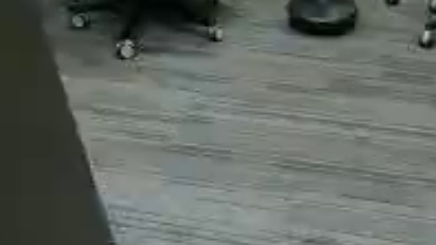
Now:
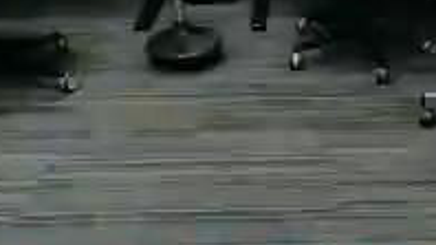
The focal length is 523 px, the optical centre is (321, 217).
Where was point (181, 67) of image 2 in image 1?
[317, 30]
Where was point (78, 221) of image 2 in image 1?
[218, 156]
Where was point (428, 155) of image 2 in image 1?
out of view
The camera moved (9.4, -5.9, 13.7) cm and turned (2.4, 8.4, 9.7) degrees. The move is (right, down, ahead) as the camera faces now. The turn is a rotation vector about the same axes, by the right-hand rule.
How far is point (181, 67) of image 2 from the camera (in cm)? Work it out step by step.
In image 1: (317, 30)
Lens distortion: small
With the camera's turn undone = (317, 30) rotated by (-2.4, -8.4, -9.7) degrees = (211, 61)
Parallax in x = 211 - 181 = 30 px
Pixels from centre = 211 - 321 = -110 px
Depth = (focal length × move right - pixels from centre × move ahead) / parallax = (523 × 9.4 - (-110) × 13.7) / 30 = (4916.2 - (-1507)) / 30 = 6423.2 / 30 = 214.1 cm
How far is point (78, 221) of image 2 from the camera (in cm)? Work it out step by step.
In image 1: (218, 156)
Lens distortion: small
With the camera's turn undone = (218, 156) rotated by (-2.4, -8.4, -9.7) degrees = (129, 201)
Parallax in x = 129 - 78 = 51 px
Pixels from centre = 129 - 321 = -192 px
Depth = (focal length × move right - pixels from centre × move ahead) / parallax = (523 × 9.4 - (-192) × 13.7) / 51 = (4916.2 - (-2630.4)) / 51 = 7546.6 / 51 = 148.0 cm
